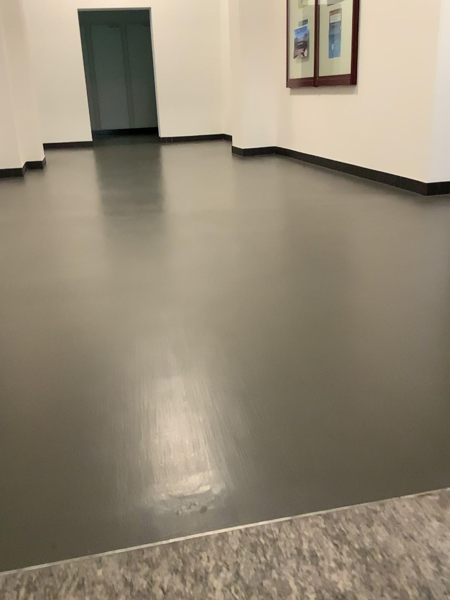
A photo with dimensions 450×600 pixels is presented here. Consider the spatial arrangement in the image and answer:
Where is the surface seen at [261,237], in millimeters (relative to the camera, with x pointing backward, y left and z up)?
(-3513, -213, 368)

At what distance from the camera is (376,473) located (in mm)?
1332

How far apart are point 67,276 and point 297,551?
214cm

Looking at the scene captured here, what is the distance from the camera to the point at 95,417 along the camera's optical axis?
1.61 meters

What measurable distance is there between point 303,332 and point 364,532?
3.42 ft

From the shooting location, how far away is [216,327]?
222 cm

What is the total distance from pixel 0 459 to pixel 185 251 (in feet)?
6.53

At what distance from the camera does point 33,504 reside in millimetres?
1268

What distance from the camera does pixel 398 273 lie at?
2743mm

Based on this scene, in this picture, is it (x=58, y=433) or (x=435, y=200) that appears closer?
(x=58, y=433)

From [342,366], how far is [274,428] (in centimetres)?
43

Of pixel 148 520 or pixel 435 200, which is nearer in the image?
pixel 148 520

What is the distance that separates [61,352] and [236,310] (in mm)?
706

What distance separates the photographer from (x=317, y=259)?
3.03 m

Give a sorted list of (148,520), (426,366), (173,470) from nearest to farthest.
(148,520) → (173,470) → (426,366)

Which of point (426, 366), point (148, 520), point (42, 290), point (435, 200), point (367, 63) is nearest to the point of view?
point (148, 520)

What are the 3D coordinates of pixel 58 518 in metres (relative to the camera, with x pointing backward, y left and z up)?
(-1.22, 0.34, -0.45)

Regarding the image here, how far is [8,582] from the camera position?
3.48ft

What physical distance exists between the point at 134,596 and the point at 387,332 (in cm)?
136

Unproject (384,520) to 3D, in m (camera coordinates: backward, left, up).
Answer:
(-1.18, -0.32, -0.44)

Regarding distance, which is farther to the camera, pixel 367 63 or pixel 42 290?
pixel 367 63

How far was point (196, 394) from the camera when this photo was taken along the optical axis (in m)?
1.72

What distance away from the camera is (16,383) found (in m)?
1.84
